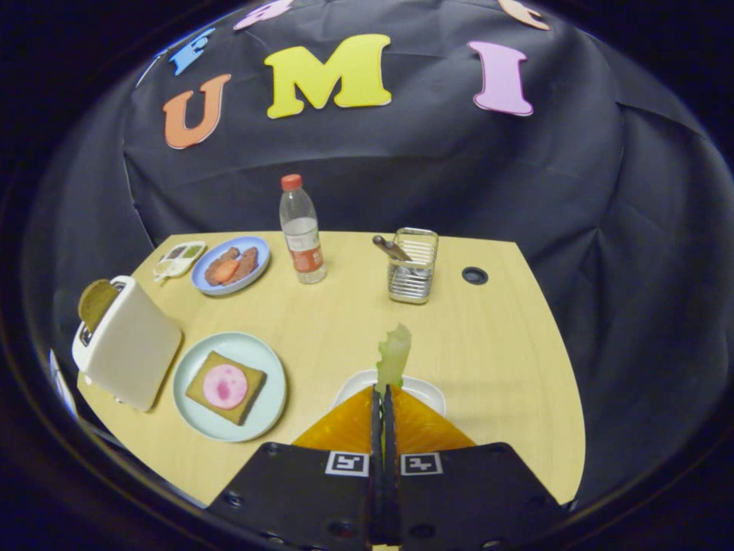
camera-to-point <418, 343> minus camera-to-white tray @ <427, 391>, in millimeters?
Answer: 78
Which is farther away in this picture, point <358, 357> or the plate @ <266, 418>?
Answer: point <358, 357>
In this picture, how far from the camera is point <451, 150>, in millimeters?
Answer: 537
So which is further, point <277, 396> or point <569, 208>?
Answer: point <569, 208>
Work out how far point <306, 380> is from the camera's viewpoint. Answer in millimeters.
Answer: 308
